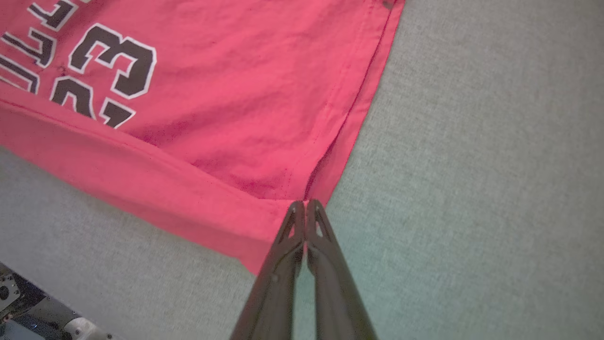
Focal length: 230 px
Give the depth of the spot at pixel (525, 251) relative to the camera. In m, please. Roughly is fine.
roughly 0.15 meters
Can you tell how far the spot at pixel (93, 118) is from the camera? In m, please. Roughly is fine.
roughly 0.17 meters
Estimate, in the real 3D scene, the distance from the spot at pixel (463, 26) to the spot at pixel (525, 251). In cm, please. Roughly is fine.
roughly 17 centimeters
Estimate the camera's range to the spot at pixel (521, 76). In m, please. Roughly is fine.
roughly 0.16 meters
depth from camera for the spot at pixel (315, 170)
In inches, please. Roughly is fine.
roughly 6 inches
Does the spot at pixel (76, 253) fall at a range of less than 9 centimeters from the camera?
no
